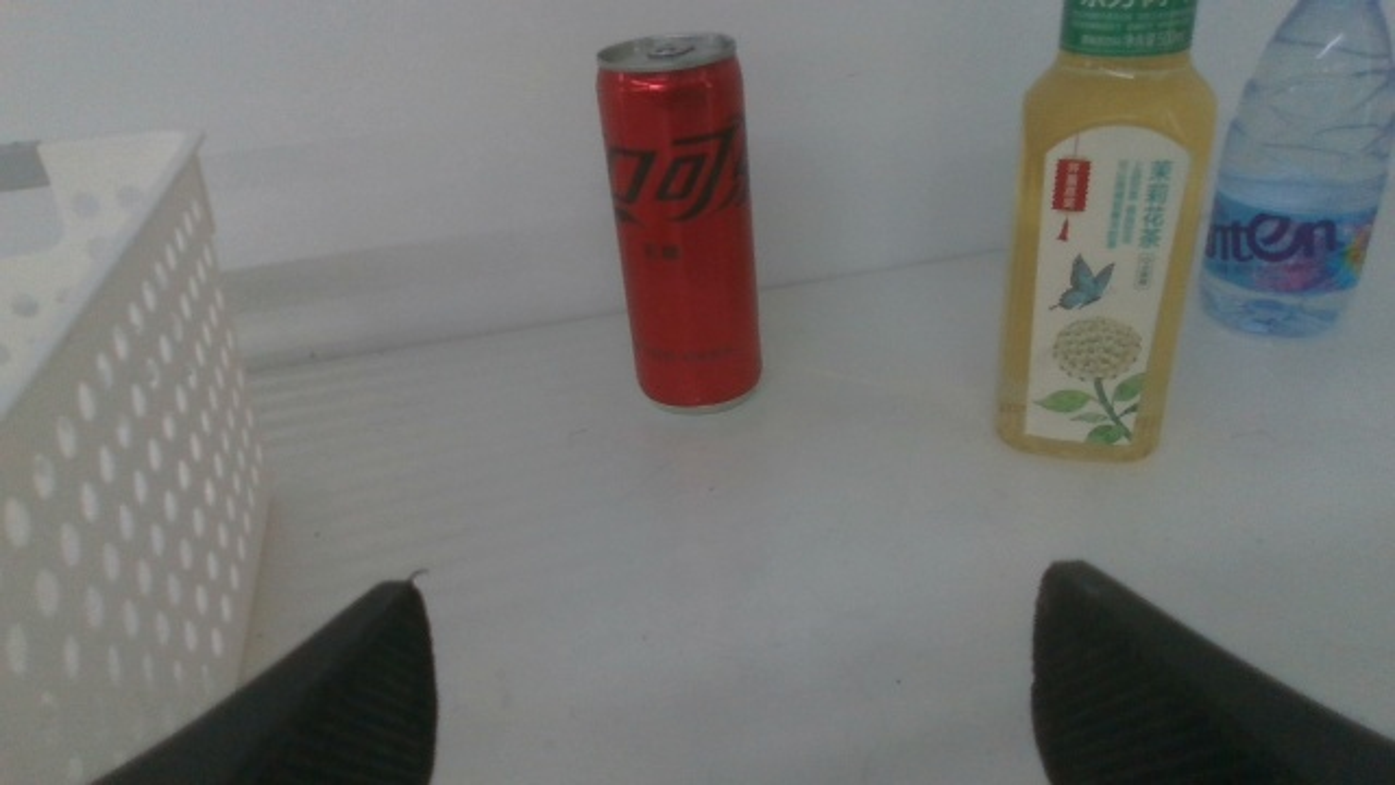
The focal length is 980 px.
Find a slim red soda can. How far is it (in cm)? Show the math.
Position in the image: (681, 219)
Endpoints: (618, 226), (750, 216)
Size in the image = sqrt((750 - 618)**2 + (226 - 216)**2) = 132 px
Actual size ~ 5.2 cm
Distance = focal length * actual size / size in the image = 980 * 5.2 / 132 = 38.6 cm
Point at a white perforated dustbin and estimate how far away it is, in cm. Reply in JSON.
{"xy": [99, 439], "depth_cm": 22.3}
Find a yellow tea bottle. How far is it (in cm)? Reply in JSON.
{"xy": [1106, 245], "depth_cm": 32.9}
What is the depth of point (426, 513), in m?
0.376
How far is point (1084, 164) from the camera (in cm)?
31.9
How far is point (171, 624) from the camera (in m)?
0.254
